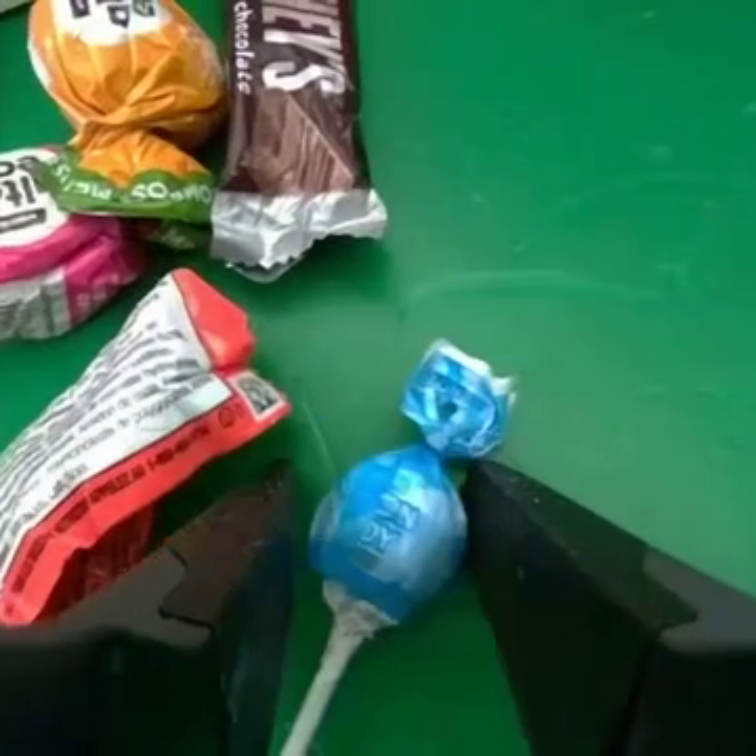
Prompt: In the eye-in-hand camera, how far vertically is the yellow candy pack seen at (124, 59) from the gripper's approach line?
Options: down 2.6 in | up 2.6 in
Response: up 2.6 in

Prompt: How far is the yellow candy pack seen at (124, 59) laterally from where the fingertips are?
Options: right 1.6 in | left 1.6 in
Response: left 1.6 in

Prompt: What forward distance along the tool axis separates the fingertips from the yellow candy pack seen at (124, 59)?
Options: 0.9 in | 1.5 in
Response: 0.9 in

